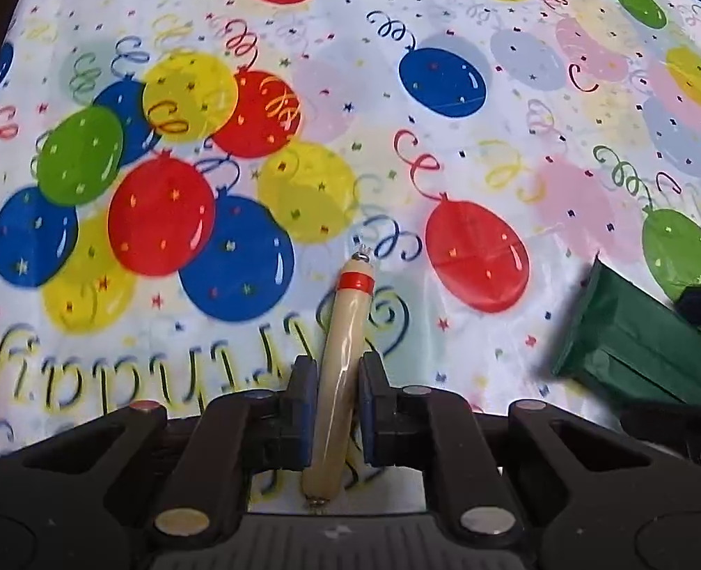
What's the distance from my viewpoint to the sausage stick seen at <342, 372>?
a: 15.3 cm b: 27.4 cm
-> a: 15.3 cm
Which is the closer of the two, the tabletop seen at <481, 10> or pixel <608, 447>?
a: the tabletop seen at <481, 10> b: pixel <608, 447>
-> b: pixel <608, 447>
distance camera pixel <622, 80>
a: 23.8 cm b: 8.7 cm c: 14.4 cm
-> a: 23.8 cm
